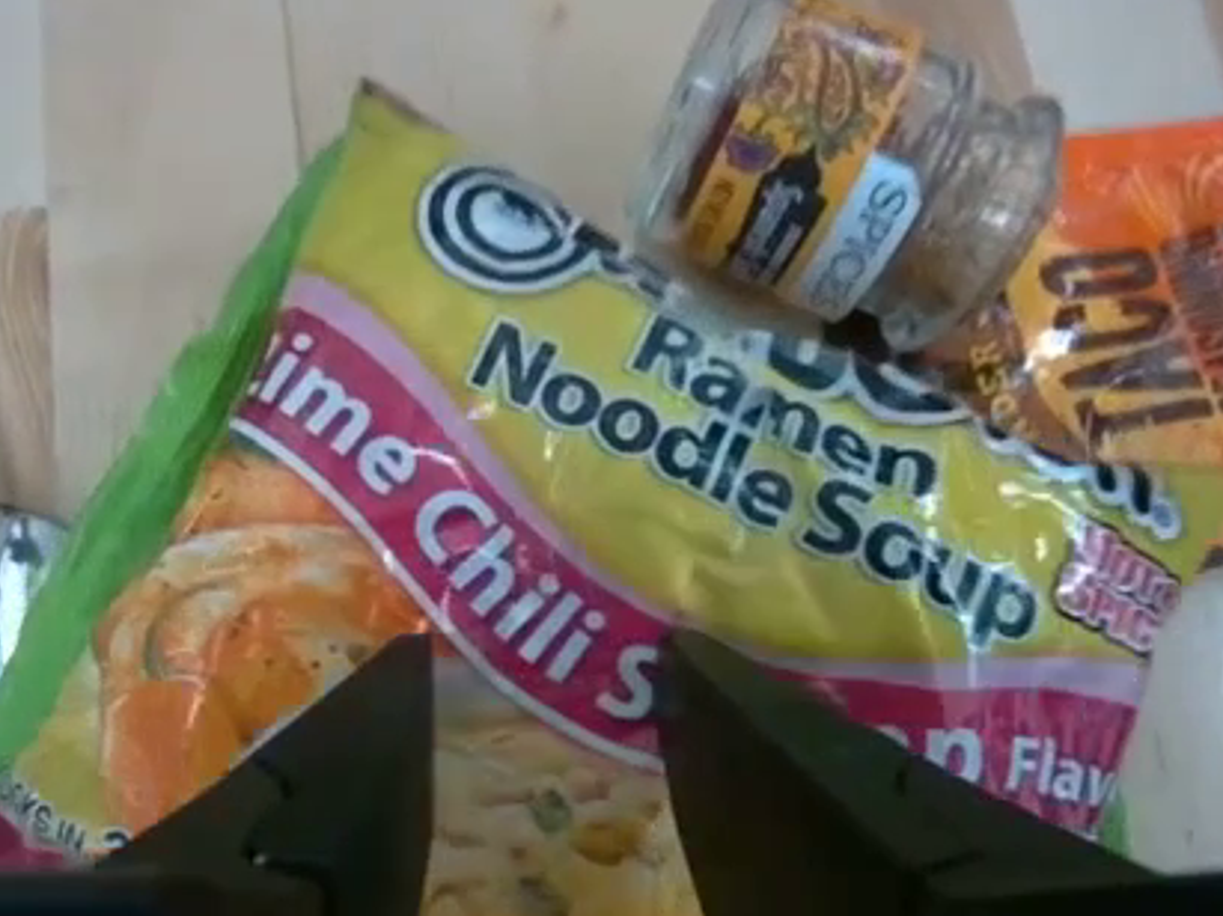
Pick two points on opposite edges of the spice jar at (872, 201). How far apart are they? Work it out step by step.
Actual size ≈ 5.3 cm
Endpoints: (667, 102), (1015, 270)
Size in pixels = sqrt((1015 - 667)^2 + (270 - 102)^2) = 386 px
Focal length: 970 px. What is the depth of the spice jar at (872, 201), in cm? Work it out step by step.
Depth = focal length * actual size / size in pixels = 970 * 5.3 / 386 = 13.3 cm
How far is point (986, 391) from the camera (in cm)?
15.4
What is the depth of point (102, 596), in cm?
11.2
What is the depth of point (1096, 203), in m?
0.160
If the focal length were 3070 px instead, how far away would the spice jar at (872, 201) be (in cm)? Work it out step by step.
Depth = focal length * actual size / size in pixels = 3070 * 5.3 / 386 = 42.2 cm
